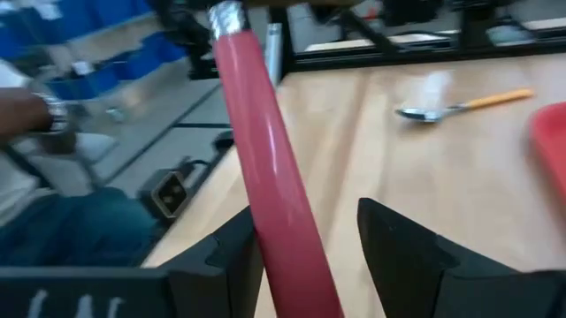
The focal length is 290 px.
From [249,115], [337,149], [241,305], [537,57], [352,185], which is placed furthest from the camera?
[537,57]

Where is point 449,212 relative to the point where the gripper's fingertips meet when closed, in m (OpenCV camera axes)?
(0.145, 0.031, 0.157)

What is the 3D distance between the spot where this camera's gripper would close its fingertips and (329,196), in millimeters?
210

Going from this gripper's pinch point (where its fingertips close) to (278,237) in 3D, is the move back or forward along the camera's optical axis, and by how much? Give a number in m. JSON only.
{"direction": "back", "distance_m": 0.024}

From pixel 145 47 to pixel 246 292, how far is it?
3.393 metres

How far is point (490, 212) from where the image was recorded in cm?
25.7

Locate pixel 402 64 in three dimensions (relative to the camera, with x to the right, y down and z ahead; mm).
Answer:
(228, -184, 544)

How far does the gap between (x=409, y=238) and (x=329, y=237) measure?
0.209 m

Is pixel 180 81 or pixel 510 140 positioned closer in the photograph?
pixel 510 140

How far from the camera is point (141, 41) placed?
299.4 cm

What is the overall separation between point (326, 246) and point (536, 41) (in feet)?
1.655

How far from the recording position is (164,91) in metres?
3.265

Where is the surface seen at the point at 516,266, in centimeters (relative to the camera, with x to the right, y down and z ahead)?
(17.8, 8.2, 21.6)

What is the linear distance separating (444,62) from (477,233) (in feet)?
1.250

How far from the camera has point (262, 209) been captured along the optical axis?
0.289 feet

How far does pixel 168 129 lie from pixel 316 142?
91.60 inches

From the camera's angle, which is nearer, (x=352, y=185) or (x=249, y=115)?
(x=249, y=115)

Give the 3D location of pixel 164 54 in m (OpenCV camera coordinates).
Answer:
(-1.293, -1.146, 3.084)

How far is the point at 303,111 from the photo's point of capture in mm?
481

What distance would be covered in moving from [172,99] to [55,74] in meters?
0.982

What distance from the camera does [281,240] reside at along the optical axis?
85 mm

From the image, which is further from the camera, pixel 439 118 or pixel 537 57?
pixel 537 57

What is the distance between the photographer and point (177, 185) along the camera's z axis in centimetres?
33.5

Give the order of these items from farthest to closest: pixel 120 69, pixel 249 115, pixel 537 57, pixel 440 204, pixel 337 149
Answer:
pixel 120 69, pixel 537 57, pixel 337 149, pixel 440 204, pixel 249 115

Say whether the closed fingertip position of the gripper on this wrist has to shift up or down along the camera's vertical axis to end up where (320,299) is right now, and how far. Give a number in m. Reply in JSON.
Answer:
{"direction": "down", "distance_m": 0.022}

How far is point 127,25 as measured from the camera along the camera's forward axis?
9.305ft

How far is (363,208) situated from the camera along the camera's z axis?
0.098 metres
